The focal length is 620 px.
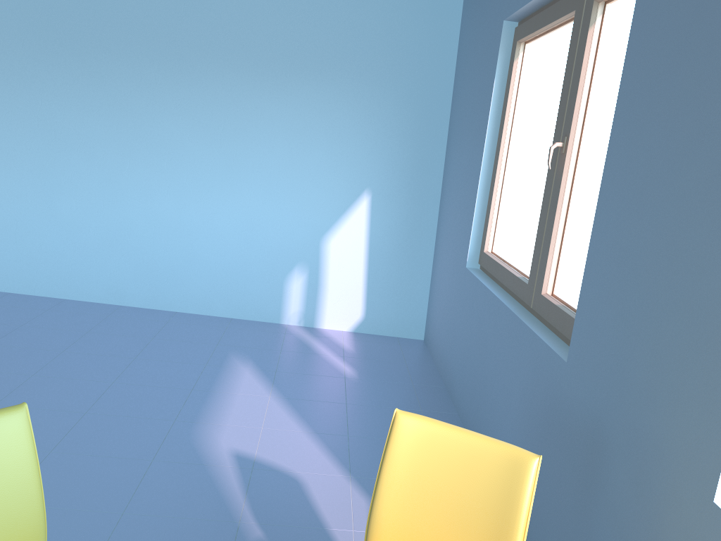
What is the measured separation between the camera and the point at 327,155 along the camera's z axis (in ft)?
14.0

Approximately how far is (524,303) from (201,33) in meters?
2.91

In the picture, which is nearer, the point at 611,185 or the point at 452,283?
the point at 611,185

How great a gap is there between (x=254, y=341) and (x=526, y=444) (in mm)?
2167

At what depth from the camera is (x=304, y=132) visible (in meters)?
4.24

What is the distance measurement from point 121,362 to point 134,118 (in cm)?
173

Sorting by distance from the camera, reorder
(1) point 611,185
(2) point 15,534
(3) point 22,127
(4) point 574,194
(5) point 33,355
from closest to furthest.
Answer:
(2) point 15,534 < (1) point 611,185 < (4) point 574,194 < (5) point 33,355 < (3) point 22,127

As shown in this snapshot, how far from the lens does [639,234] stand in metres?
1.56

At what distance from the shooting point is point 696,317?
4.25 ft

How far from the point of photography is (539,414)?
2.10 metres

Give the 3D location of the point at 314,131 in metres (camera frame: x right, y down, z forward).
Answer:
(-0.31, -0.95, 4.25)

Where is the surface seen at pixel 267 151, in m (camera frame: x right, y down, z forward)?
(-0.63, -0.81, 4.24)

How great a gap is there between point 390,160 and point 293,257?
3.09ft

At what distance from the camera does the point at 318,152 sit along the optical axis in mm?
4263

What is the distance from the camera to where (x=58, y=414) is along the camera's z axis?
2.71m

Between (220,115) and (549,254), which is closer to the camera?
(549,254)

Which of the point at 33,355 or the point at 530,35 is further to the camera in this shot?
the point at 33,355

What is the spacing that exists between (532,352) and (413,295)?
2162 millimetres

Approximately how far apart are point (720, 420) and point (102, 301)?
13.2 feet

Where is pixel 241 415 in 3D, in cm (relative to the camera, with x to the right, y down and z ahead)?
(-56, 67, 291)

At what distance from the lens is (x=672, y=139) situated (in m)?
1.46

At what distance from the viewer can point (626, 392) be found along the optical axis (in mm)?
1547

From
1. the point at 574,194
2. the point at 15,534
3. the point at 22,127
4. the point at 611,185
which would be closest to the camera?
the point at 15,534
